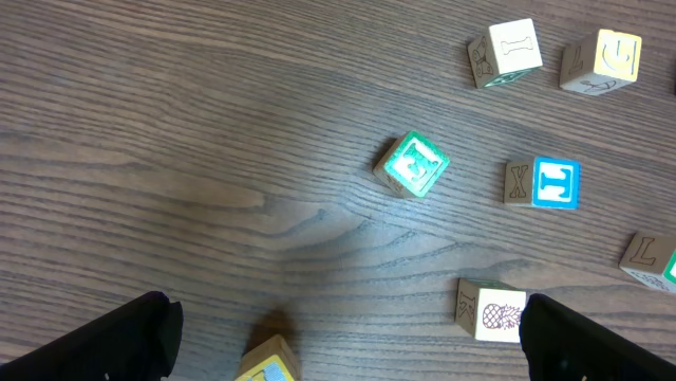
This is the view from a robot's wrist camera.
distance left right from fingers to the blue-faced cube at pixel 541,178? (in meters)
0.124 metres right
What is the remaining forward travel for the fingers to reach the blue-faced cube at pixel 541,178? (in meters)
Around 0.121 metres
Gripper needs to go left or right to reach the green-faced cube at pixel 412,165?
Right
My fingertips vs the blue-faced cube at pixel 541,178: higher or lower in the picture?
Lower
